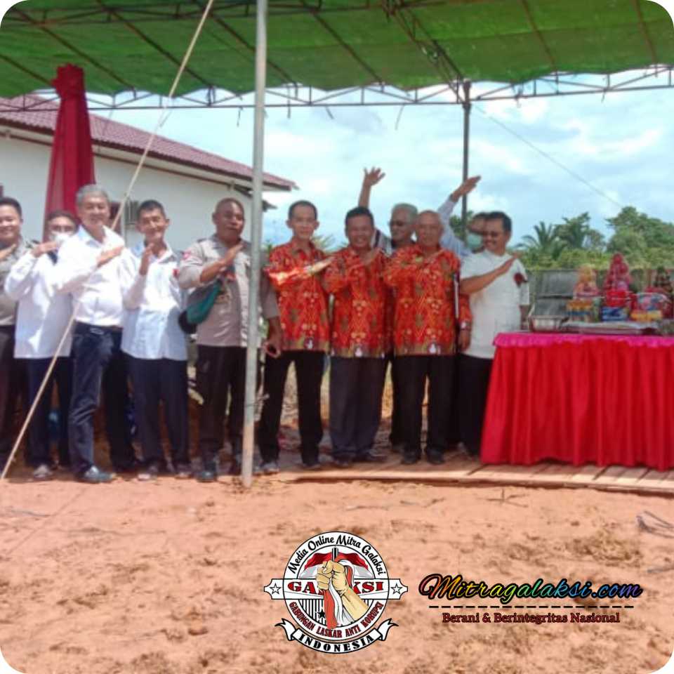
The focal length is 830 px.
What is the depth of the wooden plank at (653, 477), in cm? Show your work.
Edge pixels: (641, 475), (671, 478)
True span ≈ 16.8 cm
Span in pixels = √((671 − 641)² + (478 − 475)²) = 30 px
Depth = focal length × true span ÷ span in pixels = 830 × 16.8 ÷ 30 = 464.8 cm
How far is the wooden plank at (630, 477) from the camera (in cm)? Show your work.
Edge pixels: (617, 471), (651, 472)
True span ≈ 18.8 cm
Span in pixels = √((651 − 617)² + (472 − 471)²) = 34 px
Depth = focal length × true span ÷ span in pixels = 830 × 18.8 ÷ 34 = 458.9 cm
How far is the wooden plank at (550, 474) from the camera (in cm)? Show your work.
Edge pixels: (528, 467), (578, 471)
True span ≈ 28.3 cm
Span in pixels = √((578 − 528)² + (471 − 467)²) = 50 px
Depth = focal length × true span ÷ span in pixels = 830 × 28.3 ÷ 50 = 469.8 cm
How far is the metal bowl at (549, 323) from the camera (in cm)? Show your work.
Edge pixels: (529, 321), (565, 322)
True span ≈ 21.7 cm
Span in pixels = √((565 − 529)² + (322 − 321)²) = 36 px
Depth = focal length × true span ÷ span in pixels = 830 × 21.7 ÷ 36 = 500.3 cm
